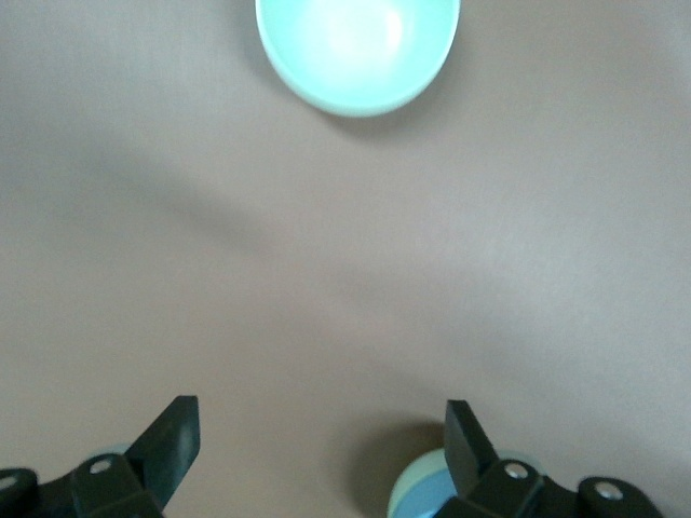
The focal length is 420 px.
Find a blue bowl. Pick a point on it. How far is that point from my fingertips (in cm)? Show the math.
Where the fingertips would meet: at (322, 421), depth ~ 16.4 cm
Blue bowl: at (358, 58), depth ~ 32.1 cm
Forward = object depth - fingertip depth = 32.1 - 16.4 = 15.7 cm
Right of the fingertips ~ 1.8 cm
Down from the fingertips ~ -22.0 cm
Distance = sqrt(forward**2 + right**2 + down**2) = sqrt(15.7**2 + 1.8**2 + (-22.0)**2) = 27.1 cm
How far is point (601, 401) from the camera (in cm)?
41.2
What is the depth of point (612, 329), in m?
0.40
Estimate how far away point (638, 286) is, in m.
0.39
